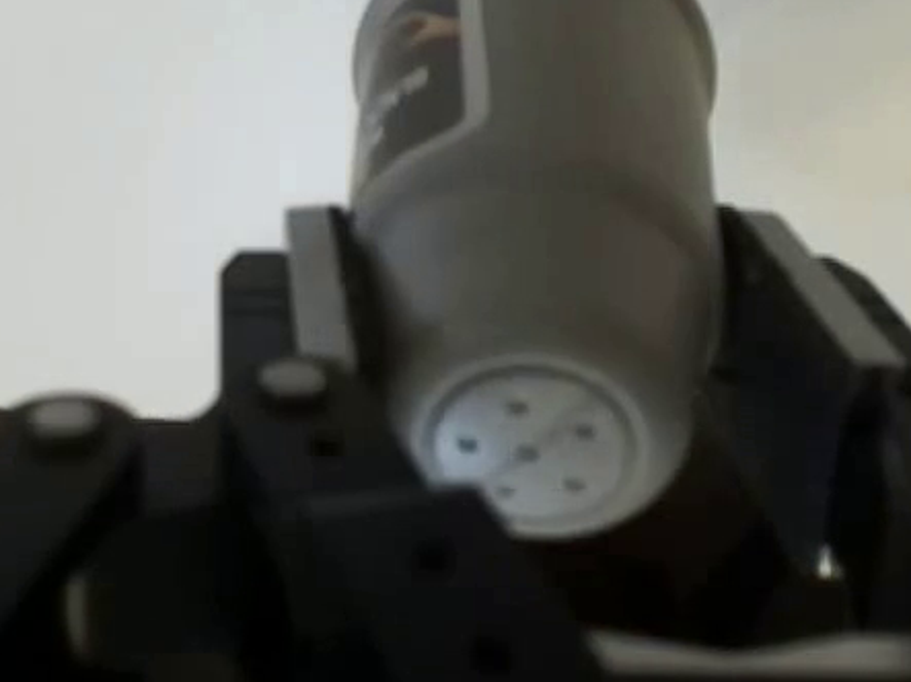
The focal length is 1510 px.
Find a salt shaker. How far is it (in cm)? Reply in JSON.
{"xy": [543, 126], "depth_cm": 15.5}
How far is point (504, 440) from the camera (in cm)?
14.1
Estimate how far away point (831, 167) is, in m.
0.250
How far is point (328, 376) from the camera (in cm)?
12.7
